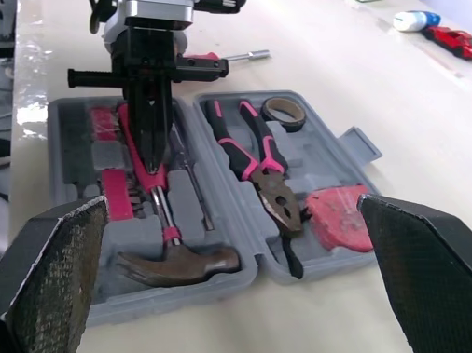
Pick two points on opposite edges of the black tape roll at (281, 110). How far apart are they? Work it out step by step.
True size ≈ 4.4 cm
Endpoints: (264, 101), (304, 123)
Size in pixels = √((304 - 264)² + (123 - 101)²) = 46 px
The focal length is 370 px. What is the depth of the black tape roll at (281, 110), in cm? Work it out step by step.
Depth = focal length × true size / size in pixels = 370 × 4.4 / 46 = 35.4 cm
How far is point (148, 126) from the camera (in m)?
0.268
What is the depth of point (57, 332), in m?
0.068
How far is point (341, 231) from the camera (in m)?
0.257
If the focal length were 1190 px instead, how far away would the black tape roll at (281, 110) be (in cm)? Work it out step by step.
Depth = focal length × true size / size in pixels = 1190 × 4.4 / 46 = 113.8 cm
